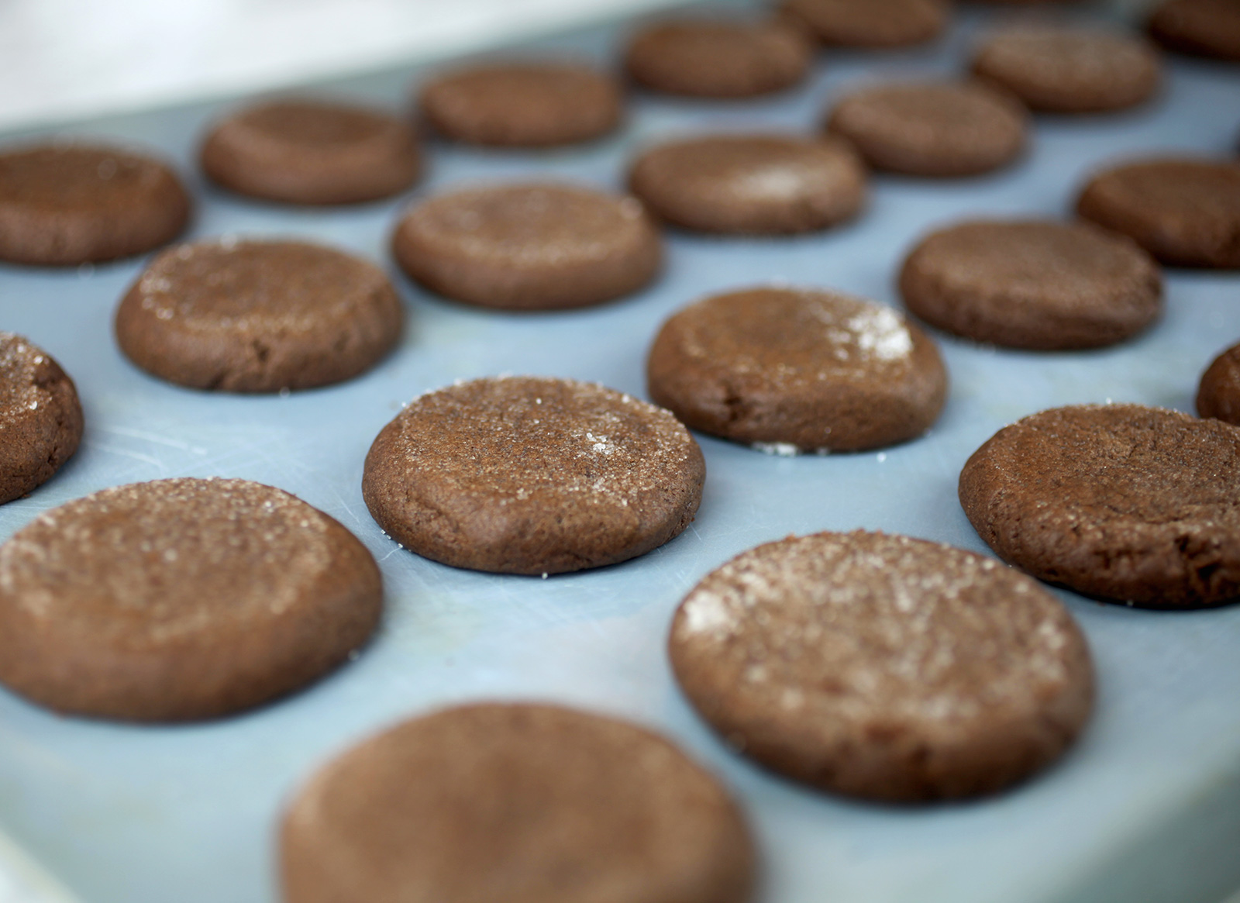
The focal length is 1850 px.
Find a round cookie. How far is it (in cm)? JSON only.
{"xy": [884, 665], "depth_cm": 25.6}
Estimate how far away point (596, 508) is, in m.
0.293
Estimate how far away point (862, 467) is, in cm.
33.2
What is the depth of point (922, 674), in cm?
25.4
